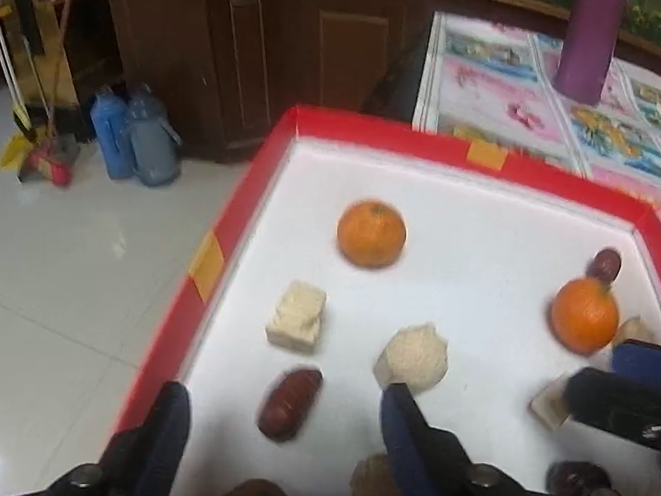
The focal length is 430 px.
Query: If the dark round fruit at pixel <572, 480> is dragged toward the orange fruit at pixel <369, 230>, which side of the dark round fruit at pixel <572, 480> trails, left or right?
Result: right
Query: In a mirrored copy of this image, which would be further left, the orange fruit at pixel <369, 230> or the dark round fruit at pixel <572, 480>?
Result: the dark round fruit
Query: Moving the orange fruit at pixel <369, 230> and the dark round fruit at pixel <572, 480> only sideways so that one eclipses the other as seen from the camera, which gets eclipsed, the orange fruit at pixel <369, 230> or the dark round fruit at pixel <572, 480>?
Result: the orange fruit
